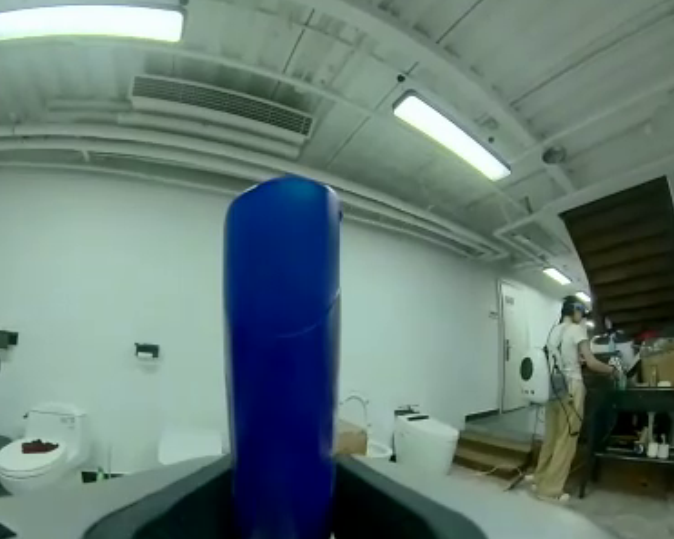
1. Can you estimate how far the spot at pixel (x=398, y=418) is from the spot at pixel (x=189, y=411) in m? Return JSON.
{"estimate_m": 2.02}
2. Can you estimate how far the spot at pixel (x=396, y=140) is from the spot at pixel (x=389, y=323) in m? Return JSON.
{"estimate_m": 1.79}
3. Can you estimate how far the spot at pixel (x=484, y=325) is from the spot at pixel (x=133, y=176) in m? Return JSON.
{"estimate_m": 4.70}
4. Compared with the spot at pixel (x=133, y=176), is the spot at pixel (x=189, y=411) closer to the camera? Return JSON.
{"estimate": true}
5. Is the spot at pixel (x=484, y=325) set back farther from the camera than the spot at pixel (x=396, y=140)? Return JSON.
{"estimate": true}
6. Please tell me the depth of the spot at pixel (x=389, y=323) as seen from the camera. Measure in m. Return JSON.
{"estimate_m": 2.92}
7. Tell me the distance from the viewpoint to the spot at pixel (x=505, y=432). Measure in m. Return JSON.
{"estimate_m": 2.83}
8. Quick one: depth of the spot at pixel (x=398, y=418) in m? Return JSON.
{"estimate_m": 2.54}
